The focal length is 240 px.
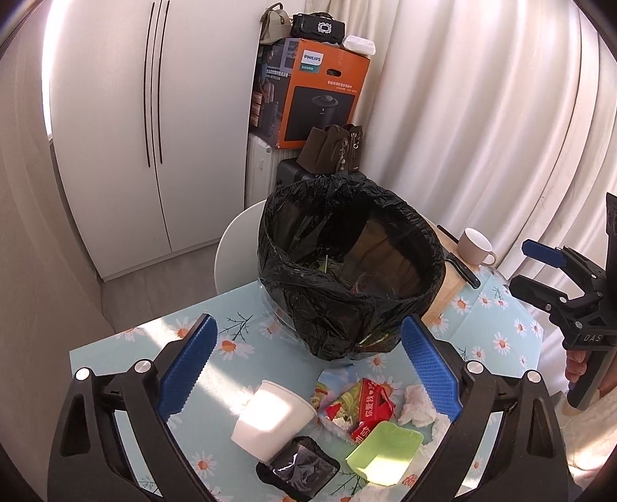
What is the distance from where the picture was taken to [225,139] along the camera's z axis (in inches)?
42.98

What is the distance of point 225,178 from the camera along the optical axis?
1.250 meters

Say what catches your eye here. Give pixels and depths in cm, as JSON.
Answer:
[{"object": "black-lined round bin", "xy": [348, 265], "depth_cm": 46.3}]

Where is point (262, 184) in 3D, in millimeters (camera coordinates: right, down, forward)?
(-247, -360, 1268)

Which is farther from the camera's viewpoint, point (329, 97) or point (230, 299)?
point (329, 97)

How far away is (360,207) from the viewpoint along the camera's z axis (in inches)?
15.51

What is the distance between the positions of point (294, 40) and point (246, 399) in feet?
3.713

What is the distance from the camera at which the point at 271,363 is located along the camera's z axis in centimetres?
32.6

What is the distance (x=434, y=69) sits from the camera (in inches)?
27.36

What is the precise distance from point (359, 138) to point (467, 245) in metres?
0.728

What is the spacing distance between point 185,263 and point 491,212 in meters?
1.611

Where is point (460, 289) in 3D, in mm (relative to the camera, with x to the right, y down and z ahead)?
(366, 94, 496)

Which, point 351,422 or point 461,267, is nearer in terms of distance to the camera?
point 351,422

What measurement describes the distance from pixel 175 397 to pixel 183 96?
1163 mm

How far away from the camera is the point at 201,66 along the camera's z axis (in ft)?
2.484

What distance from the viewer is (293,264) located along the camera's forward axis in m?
0.219

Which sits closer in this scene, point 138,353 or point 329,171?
point 138,353

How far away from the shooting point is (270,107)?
3.193 feet
